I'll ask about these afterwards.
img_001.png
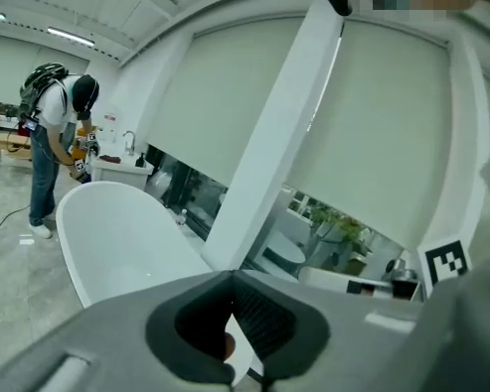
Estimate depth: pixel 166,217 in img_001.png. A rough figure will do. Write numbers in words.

Ninety-nine centimetres.

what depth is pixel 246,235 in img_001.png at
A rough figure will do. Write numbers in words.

Seventy-six centimetres.

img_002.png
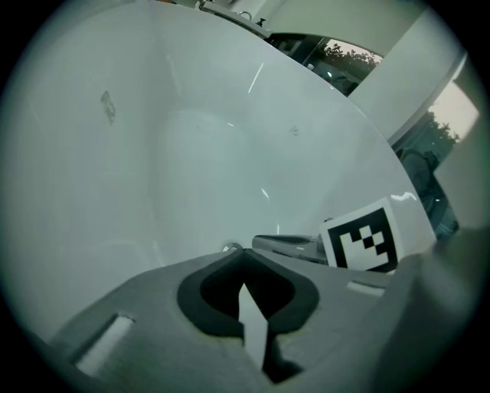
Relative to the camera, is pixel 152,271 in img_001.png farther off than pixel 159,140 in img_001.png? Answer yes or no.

No.

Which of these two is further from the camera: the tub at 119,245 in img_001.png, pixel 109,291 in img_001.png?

The tub at 119,245 in img_001.png.

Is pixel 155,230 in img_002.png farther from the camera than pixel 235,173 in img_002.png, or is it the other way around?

Pixel 235,173 in img_002.png.

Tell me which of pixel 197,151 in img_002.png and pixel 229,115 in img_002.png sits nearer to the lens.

Pixel 197,151 in img_002.png.

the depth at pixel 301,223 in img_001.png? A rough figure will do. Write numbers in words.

One hundred six centimetres.

